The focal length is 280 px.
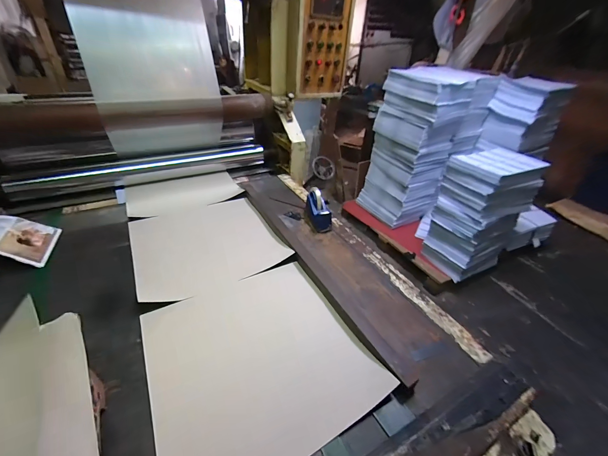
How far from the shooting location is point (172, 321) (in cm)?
71.3

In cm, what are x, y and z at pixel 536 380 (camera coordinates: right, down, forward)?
(121.0, 79.3, 144.2)

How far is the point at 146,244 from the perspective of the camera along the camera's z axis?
35.66 inches

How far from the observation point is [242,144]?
1426 mm

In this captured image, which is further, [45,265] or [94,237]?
[94,237]

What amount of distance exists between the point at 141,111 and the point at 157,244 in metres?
0.551

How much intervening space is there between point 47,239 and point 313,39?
1.305 m

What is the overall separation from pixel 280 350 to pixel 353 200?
207.8 centimetres

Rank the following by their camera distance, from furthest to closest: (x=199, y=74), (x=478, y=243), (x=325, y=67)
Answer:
(x=478, y=243), (x=325, y=67), (x=199, y=74)

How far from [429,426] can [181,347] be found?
22.51 inches

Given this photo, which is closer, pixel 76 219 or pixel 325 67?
pixel 76 219

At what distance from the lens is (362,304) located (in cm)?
74.7

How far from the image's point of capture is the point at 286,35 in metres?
1.272

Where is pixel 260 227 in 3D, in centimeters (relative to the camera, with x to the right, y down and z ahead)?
(-15.8, -0.2, 101.3)

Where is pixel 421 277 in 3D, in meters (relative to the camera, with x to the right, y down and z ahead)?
(0.837, 0.355, 1.973)

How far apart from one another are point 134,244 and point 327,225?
2.139 ft

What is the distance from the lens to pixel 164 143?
121.6cm

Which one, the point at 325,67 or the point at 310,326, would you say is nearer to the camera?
the point at 310,326

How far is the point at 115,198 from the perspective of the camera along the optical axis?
115.1 centimetres

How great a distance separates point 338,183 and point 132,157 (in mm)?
1880

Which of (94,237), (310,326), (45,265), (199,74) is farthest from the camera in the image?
(199,74)

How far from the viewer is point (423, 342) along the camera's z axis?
0.684 meters

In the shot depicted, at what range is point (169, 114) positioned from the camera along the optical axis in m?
1.142
